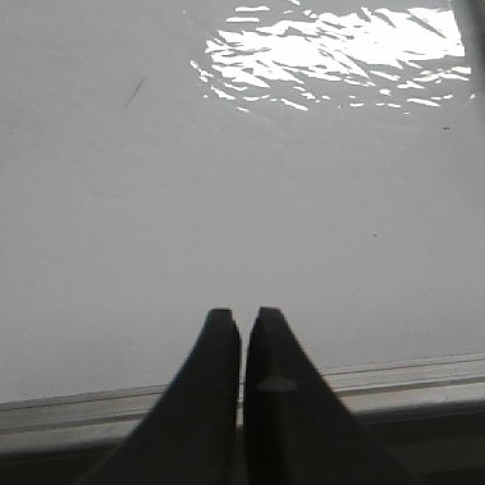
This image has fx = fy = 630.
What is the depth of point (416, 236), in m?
0.28
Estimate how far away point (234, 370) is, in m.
0.09
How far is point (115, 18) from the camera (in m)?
0.30
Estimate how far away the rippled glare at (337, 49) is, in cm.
30.8
